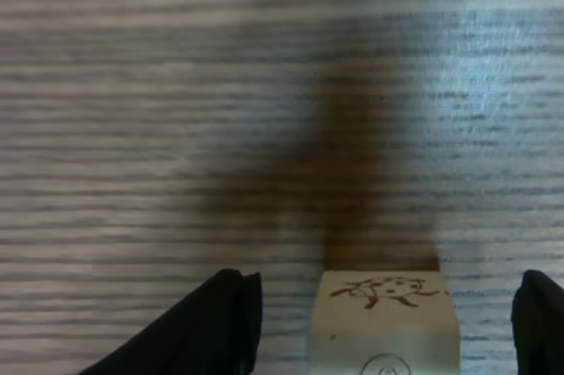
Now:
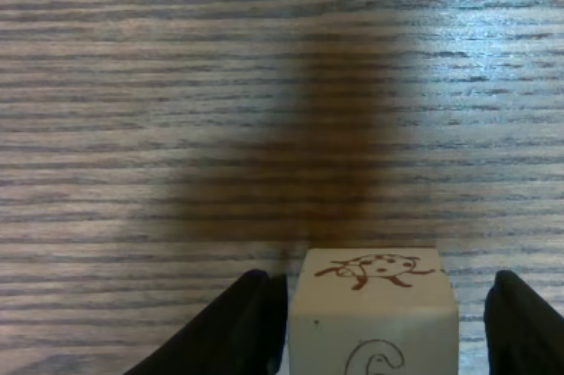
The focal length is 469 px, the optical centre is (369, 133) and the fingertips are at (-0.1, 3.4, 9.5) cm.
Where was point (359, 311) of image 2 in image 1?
[370, 328]
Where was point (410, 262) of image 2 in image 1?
[417, 284]
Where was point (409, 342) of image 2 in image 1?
[415, 357]
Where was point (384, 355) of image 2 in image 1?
[393, 368]
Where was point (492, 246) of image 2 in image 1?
[493, 270]
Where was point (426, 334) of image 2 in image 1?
[431, 349]
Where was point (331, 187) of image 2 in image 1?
[343, 214]
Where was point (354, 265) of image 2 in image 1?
[366, 286]
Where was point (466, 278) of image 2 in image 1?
[469, 299]
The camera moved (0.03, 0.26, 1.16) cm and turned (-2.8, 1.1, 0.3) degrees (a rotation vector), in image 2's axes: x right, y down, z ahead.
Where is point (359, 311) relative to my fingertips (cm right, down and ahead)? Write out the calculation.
Same point in image 1: (370, 328)
Lens distortion: small
Corrected for the turn = (370, 328) rotated by (2.8, -1.1, -0.3) degrees = (362, 302)
Shift in y = 302 - 311 = -9 px, too small to triangulate
Estimated depth ≈ 8.2 cm
Right of the camera = (x - centre x) * depth / focal length = (359 - 369) * 8.2 / 469 = -0.2 cm
Down from the camera = (y - centre y) * depth / focal length = (311 - 133) * 8.2 / 469 = 3.1 cm
From the fingertips = (right, down, depth) - fingertips = (-0.2, 3.1, 8.2) - (-0.1, 3.4, 9.5) = (-0.1, -0.3, -1.3) cm
Between the fingers? yes
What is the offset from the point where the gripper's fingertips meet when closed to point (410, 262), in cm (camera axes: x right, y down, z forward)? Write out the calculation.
Same point in image 1: (417, 284)
Lens distortion: small
Corrected for the turn = (417, 284) rotated by (2.8, -1.1, -0.3) degrees = (408, 259)
Shift in y = 259 - 262 = -3 px, too small to triangulate
Estimated depth ≈ 10.2 cm
Right of the camera = (x - centre x) * depth / focal length = (410 - 369) * 10.2 / 469 = 0.9 cm
Down from the camera = (y - centre y) * depth / focal length = (262 - 133) * 10.2 / 469 = 2.8 cm
From the fingertips = (right, down, depth) - fingertips = (0.9, 2.8, 10.2) - (-0.1, 3.4, 9.5) = (1.0, -0.6, 0.7) cm
Between the fingers? maybe
